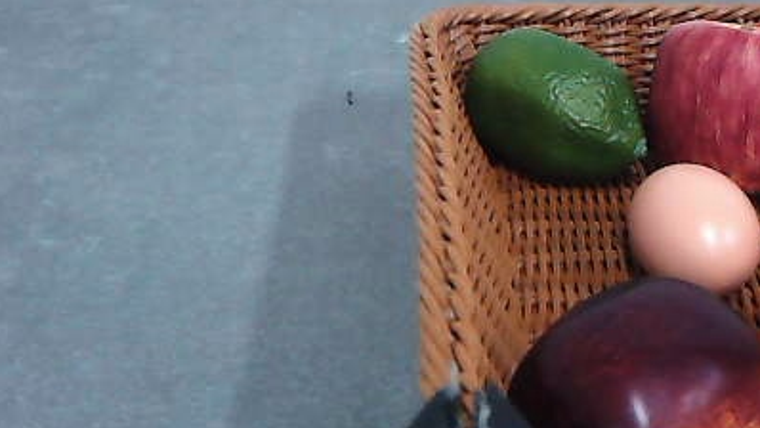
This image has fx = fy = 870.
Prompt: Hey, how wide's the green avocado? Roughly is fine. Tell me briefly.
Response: The width of the green avocado is 0.06 m.

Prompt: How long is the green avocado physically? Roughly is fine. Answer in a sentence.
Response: The maximum extent of the green avocado is roughly 0.08 m.

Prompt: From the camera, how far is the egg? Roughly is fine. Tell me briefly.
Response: The egg lies at roughly 0.29 m from the camera.

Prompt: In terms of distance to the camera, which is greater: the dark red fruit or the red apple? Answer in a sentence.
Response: Checking the dark red fruit against the red apple, the farther from the camera turns out to be the red apple.

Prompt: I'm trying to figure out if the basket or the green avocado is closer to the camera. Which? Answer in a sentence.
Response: In the depth comparison of the basket and the green avocado, the closer one is the basket.

